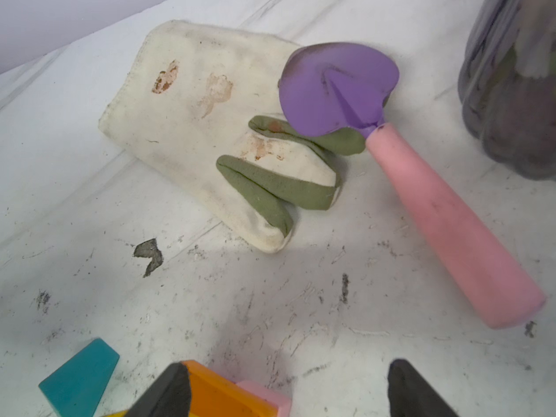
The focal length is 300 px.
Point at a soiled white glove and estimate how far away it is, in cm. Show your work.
Position in the image: (199, 86)
Opposite edges: (186, 190), (295, 45)
Span in the image = √((295 − 186)² + (190 − 45)²) = 181 px
Physical span ≈ 13.7 cm
Distance from the camera = focal length × physical span / span in the image = 300 × 13.7 / 181 = 22.7 cm
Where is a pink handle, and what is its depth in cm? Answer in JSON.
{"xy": [505, 296], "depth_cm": 12.1}
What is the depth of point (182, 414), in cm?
9.1
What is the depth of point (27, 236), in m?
0.305
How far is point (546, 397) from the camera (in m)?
0.125
